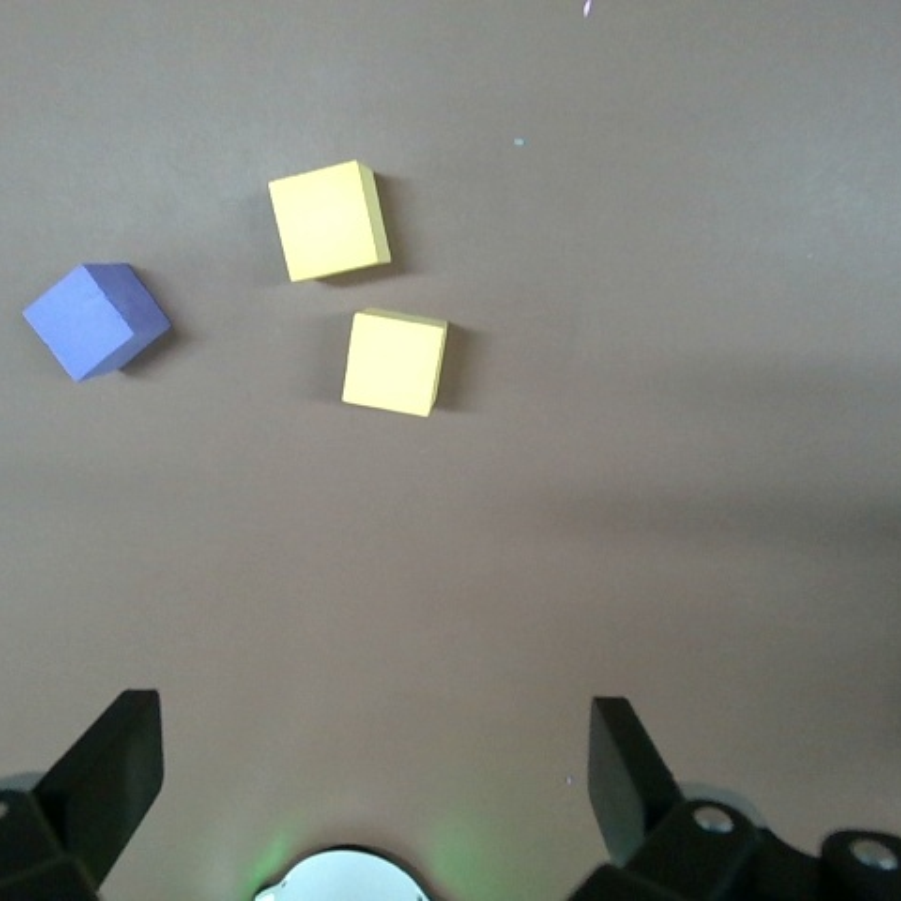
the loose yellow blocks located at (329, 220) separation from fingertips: 37.1 cm.
